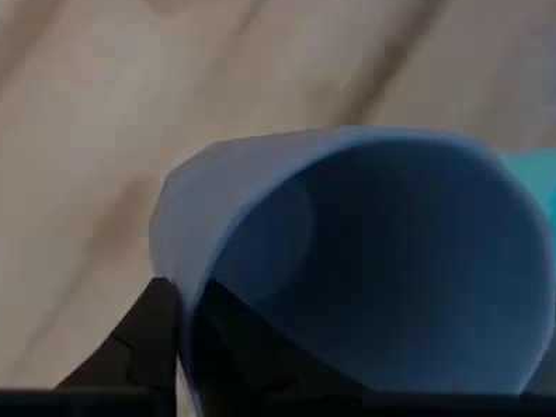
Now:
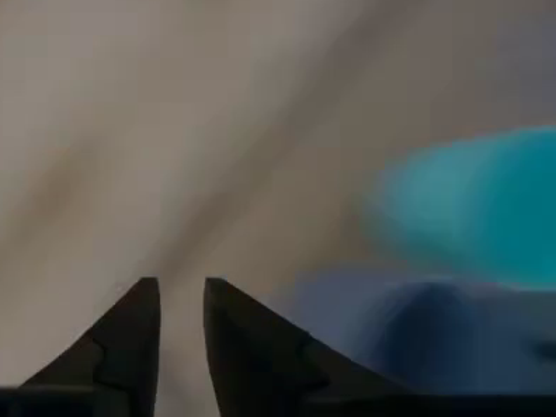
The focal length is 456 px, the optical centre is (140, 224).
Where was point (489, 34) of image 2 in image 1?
[551, 39]
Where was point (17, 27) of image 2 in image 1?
[102, 69]
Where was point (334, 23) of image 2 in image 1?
[396, 38]
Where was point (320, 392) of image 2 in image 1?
on the gripper
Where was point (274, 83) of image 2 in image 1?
[343, 102]
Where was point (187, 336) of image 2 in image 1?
hidden
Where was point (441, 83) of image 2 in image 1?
[506, 92]
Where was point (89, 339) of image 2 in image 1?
on the gripper
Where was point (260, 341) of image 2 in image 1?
on the gripper
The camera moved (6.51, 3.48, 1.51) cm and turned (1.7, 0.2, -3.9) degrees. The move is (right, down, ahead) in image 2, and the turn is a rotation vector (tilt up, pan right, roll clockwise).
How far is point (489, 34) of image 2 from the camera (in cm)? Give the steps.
Match in image 1: (551, 39)
Lens distortion: small
Corrected for the turn = (551, 39) rotated by (-1.7, -0.2, 3.9) degrees = (555, 83)
Parallax in x = 555 − 489 = 66 px
Pixels from centre = 555 − 140 = 415 px
Depth = (focal length × move right − pixels from centre × move ahead) / parallax = (456 × 6.51 − 415 × 1.51) / 66 = (2968.56 − 626.65) / 66 = 2341.91 / 66 = 35.5 cm
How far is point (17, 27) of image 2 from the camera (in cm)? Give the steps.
Match in image 1: (102, 69)
Lens distortion: small
Corrected for the turn = (102, 69) rotated by (-1.7, -0.2, 3.9) degrees = (111, 82)
Parallax in x = 111 − 17 = 94 px
Pixels from centre = 111 − 140 = -29 px
Depth = (focal length × move right − pixels from centre × move ahead) / parallax = (456 × 6.51 − (-29) × 1.51) / 94 = (2968.56 − (-43.79)) / 94 = 3012.35 / 94 = 32.0 cm
